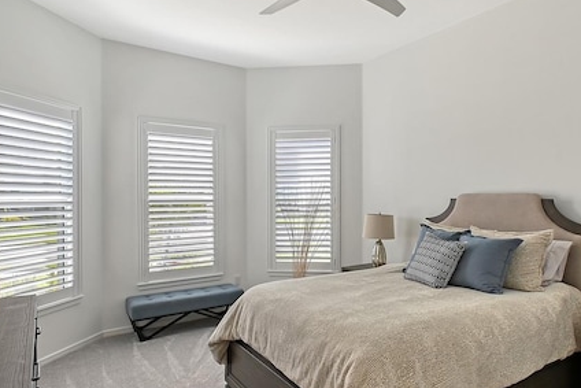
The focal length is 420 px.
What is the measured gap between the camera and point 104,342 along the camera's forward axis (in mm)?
4460

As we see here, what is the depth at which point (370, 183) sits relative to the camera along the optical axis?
196 inches

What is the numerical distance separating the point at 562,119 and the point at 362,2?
6.12ft

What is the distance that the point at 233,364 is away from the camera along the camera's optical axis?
293 cm

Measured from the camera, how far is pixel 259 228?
5.40 m

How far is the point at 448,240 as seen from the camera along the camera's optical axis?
10.2 ft

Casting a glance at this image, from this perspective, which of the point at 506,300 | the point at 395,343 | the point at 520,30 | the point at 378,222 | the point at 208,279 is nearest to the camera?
the point at 395,343

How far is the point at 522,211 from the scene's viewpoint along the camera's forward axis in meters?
3.16

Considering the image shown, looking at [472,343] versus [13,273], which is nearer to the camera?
[472,343]

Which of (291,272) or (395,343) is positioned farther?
(291,272)

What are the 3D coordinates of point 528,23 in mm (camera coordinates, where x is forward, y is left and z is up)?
(3226, -1938, 1386)

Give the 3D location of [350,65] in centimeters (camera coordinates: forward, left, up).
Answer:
(517, -75, 159)

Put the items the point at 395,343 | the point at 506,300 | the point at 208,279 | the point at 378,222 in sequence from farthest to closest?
1. the point at 208,279
2. the point at 378,222
3. the point at 506,300
4. the point at 395,343

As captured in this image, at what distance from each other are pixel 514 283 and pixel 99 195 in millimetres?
3966

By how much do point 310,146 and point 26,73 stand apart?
2.85m

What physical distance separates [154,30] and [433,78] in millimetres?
2796

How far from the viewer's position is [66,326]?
4.16 m

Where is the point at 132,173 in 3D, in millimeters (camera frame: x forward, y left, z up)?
(4782, 1667, 223)

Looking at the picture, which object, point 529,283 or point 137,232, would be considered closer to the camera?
point 529,283

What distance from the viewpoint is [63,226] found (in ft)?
13.8

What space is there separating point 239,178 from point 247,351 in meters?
2.95

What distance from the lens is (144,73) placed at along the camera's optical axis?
4855 millimetres

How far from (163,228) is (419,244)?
2.95 meters
